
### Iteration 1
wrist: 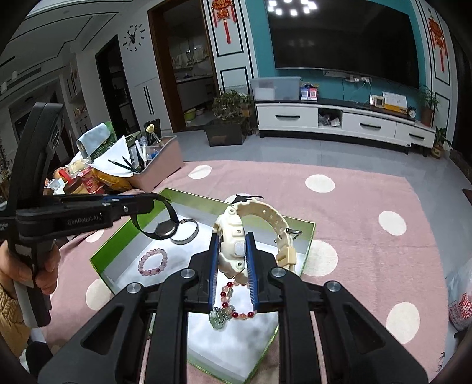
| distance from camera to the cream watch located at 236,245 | 10.6cm. |
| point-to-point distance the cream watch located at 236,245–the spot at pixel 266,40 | 209.8cm. |
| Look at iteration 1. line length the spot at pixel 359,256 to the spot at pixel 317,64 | 187.3cm. |

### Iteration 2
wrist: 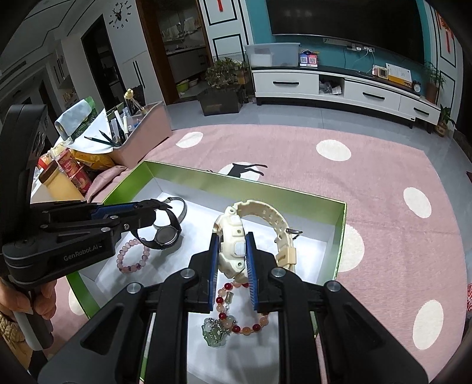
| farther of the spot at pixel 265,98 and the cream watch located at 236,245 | The spot at pixel 265,98. |

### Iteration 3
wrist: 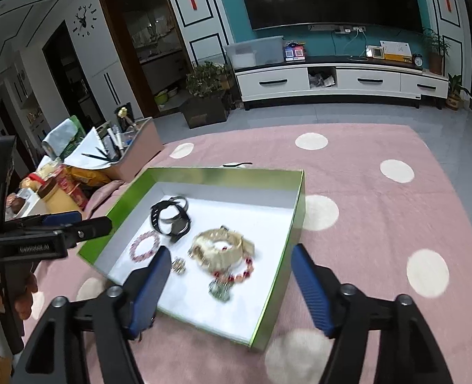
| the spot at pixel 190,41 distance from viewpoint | 171.3cm. |
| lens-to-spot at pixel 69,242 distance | 12.9cm. |
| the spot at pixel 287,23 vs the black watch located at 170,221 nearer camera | The black watch located at 170,221. |
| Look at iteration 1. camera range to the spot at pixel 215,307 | 20.4cm. |
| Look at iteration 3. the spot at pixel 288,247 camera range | 19.4cm. |
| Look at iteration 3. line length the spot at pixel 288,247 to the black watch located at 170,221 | 22.2cm. |
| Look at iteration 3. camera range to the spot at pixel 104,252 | 28.6cm. |
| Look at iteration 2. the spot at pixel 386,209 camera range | 19.6cm. |
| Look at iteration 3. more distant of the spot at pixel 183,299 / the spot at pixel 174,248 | The spot at pixel 174,248. |
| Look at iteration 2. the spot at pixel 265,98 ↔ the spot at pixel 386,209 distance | 167.7cm. |
